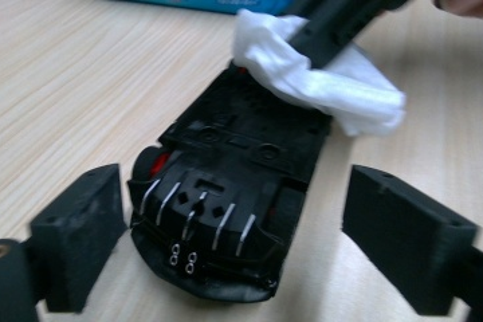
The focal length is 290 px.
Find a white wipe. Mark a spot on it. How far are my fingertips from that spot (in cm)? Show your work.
Where the fingertips would meet: at (232, 180), depth ≈ 11.4 cm
White wipe: at (346, 90), depth ≈ 11.9 cm
Ahead = object depth - fingertip depth = 11.9 - 11.4 = 0.5 cm
Right of the fingertips ≈ 4.8 cm
Down from the fingertips ≈ -3.7 cm
Distance = sqrt(ahead^2 + right^2 + down^2) = sqrt(0.5^2 + 4.8^2 + (-3.7)^2) = 6.1 cm
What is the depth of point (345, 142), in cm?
17.0
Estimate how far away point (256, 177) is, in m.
0.11
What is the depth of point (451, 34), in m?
0.23
